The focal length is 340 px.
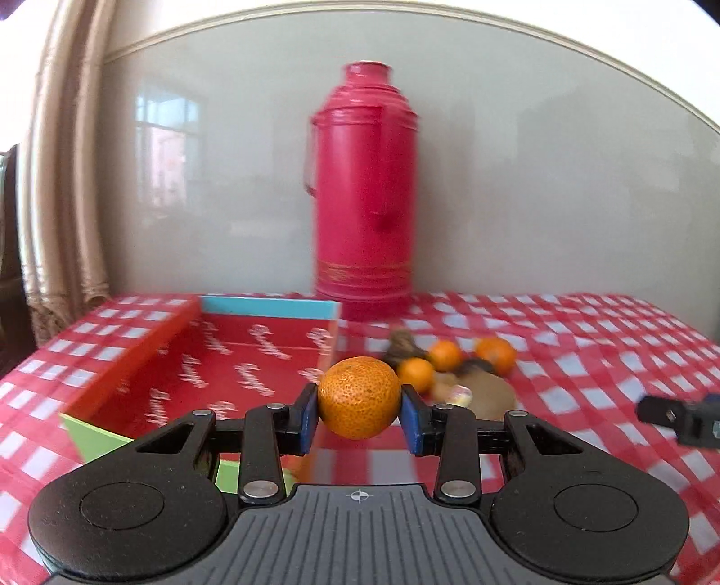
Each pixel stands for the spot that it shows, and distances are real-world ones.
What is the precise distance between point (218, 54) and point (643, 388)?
81.6 cm

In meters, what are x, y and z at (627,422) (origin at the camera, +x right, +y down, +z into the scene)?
(0.251, 0.105, 0.228)

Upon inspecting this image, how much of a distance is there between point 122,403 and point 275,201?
422 mm

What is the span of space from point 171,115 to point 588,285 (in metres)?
0.894

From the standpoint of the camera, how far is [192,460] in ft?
0.223

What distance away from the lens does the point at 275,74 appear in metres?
0.464

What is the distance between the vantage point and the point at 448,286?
0.590m

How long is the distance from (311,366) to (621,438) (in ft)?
1.007

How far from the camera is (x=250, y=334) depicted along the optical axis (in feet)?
1.216

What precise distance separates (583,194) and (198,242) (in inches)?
29.35

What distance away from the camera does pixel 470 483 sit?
0.062 meters

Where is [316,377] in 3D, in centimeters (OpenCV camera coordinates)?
(-4.1, 6.5, 31.7)

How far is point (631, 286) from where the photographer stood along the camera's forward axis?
0.586m

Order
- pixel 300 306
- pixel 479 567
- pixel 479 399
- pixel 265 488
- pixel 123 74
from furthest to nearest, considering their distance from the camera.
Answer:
pixel 123 74 > pixel 300 306 > pixel 479 399 > pixel 265 488 > pixel 479 567

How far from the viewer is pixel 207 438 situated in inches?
3.22

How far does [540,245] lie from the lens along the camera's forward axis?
1.851 feet

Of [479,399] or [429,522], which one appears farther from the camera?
[479,399]

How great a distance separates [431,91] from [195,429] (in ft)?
1.933

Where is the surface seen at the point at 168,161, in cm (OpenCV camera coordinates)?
(-35.5, -27.7, 51.1)

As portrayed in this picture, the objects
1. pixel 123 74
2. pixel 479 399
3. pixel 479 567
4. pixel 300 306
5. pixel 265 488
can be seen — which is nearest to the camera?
pixel 479 567

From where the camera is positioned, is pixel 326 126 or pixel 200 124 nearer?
pixel 326 126

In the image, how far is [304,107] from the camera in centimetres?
48.8

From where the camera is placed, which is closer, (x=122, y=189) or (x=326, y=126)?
(x=326, y=126)
